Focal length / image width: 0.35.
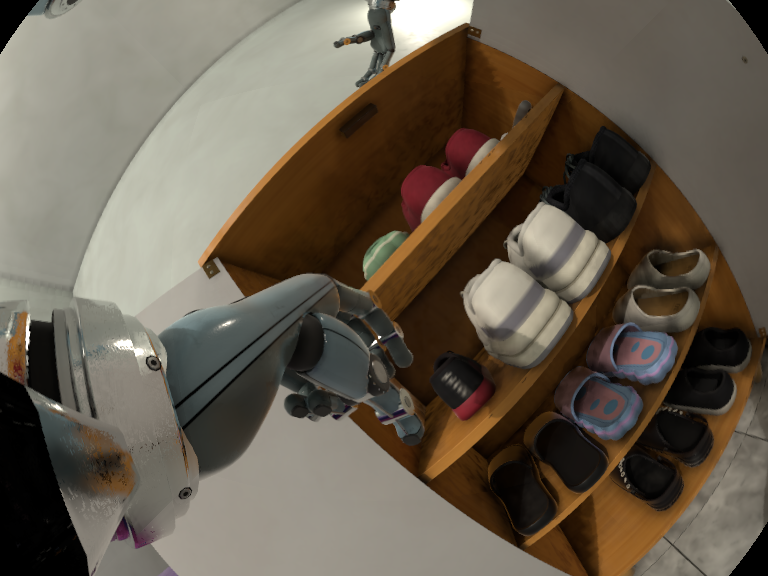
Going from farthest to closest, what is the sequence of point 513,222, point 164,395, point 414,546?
point 513,222
point 414,546
point 164,395

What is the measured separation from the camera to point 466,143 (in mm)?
346

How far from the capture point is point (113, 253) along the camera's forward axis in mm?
946

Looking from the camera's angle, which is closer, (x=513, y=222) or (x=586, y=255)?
(x=586, y=255)

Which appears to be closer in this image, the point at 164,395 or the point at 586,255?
the point at 164,395

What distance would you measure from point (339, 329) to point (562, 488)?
42.0cm

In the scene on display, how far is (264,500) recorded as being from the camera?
20.5 cm

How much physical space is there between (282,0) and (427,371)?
2244 mm

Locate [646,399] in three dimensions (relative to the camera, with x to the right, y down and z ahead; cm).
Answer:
(37.8, 16.1, 23.4)

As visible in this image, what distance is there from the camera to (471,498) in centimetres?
29.6

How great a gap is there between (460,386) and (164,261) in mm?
1113

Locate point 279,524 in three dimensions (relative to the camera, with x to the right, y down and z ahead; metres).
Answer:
(-0.110, 0.250, 0.194)

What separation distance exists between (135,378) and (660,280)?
0.631 meters

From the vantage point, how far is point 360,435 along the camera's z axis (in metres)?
0.270

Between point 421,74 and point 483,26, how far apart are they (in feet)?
0.537

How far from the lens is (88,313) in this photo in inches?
1.24

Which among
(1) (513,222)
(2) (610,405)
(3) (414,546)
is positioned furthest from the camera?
(1) (513,222)

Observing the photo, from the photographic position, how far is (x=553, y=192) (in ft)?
1.194

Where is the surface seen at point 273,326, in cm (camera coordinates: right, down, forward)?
(-3.6, 1.3, 8.2)

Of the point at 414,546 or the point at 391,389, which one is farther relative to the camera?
the point at 414,546

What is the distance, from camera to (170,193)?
87.9cm

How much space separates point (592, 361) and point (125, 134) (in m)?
2.291

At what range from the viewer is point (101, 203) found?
1.027m
